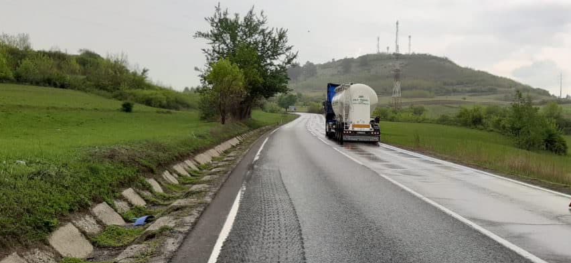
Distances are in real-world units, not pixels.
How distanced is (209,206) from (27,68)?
68644 mm

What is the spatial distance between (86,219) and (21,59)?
274ft

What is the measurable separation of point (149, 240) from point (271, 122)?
66.3 meters

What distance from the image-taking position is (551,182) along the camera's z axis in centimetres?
1349

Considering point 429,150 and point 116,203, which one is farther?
point 429,150

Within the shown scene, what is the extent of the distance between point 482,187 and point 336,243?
7301 millimetres

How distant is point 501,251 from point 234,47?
153ft

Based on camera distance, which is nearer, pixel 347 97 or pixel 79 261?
pixel 79 261

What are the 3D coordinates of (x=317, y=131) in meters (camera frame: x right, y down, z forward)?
(3.59, 0.00, 50.86)

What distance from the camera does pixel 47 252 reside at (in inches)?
221

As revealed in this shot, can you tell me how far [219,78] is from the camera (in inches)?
1410

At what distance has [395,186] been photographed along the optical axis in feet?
38.2

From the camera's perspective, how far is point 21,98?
4545cm

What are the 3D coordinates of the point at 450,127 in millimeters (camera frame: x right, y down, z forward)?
(24889, -608, 68035)

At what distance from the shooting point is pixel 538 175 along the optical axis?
1529cm

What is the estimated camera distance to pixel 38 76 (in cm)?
6728

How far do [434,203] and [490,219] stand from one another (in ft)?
4.80

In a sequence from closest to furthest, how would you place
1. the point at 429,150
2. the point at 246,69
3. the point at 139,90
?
1. the point at 429,150
2. the point at 246,69
3. the point at 139,90

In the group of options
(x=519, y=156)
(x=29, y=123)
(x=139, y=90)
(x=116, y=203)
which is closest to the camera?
(x=116, y=203)

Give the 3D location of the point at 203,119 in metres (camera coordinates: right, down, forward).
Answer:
(-8.98, -1.33, 50.52)

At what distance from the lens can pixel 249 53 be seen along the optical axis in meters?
45.7

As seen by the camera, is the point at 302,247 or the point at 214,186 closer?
the point at 302,247

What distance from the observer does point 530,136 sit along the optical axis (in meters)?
46.9
